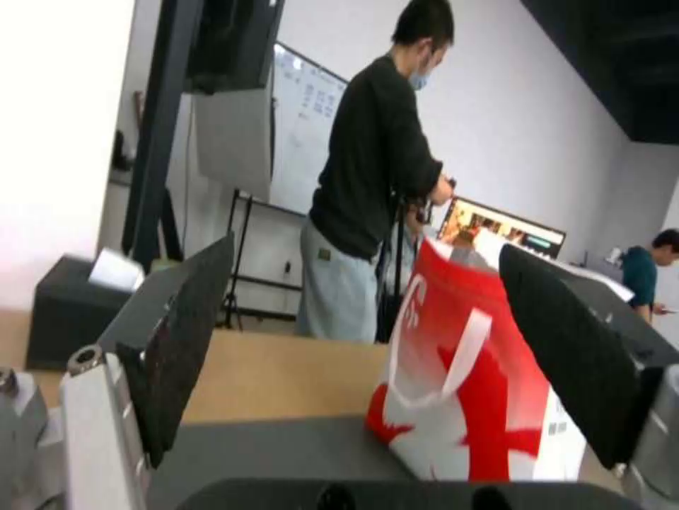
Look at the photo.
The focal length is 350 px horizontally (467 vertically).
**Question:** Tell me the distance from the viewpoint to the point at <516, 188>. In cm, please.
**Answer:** 442.5 centimeters.

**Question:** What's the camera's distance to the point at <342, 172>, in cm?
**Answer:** 135.5 centimeters.

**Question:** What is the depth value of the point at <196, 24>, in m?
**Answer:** 0.780 meters.

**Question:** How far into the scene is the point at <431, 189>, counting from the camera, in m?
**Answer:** 1.310 meters.

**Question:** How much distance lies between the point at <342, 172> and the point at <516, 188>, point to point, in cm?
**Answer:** 384.8 centimeters.

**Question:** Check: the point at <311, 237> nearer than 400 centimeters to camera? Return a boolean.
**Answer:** True

